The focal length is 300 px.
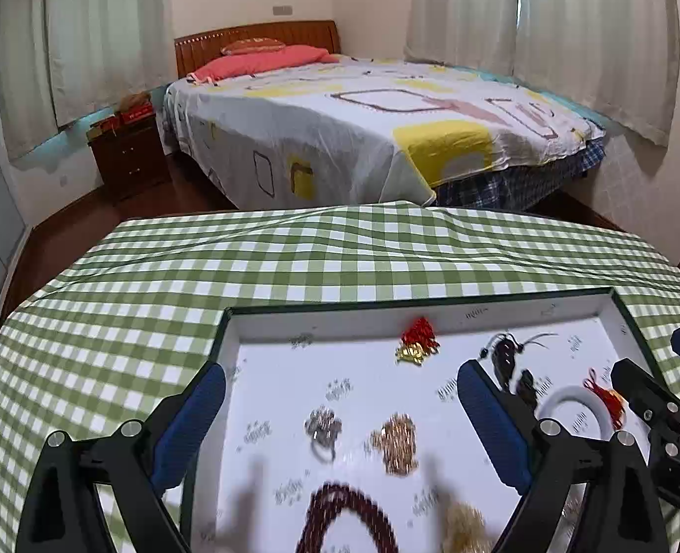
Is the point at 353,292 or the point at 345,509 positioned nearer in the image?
the point at 345,509

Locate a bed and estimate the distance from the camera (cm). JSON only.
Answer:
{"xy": [367, 126], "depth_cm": 38.5}

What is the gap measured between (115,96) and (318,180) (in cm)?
195.6

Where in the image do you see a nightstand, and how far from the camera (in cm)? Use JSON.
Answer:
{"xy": [127, 156], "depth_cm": 142.1}

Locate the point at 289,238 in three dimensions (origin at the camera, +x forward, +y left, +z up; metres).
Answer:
(0.304, 0.051, 0.039)

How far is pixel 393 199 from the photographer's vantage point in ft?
1.286

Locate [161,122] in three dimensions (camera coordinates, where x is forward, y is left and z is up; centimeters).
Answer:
(164.1, 123.2, 106.8)

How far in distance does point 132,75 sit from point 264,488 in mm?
2297

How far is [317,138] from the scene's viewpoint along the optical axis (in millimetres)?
466

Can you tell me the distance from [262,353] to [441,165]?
35.1cm

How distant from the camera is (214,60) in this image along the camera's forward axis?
1.633 m

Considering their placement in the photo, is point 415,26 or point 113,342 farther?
point 415,26

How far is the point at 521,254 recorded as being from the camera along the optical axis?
30.7 centimetres

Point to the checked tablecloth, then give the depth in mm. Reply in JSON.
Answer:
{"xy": [342, 259], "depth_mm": 271}

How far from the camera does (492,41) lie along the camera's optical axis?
109.5 cm

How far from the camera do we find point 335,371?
0.646 ft

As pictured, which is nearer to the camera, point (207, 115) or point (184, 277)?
point (184, 277)

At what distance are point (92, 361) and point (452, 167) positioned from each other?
509 mm

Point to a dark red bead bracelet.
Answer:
[347, 539]

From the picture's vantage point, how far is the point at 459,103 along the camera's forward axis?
1.929ft

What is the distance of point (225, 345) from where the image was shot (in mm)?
188
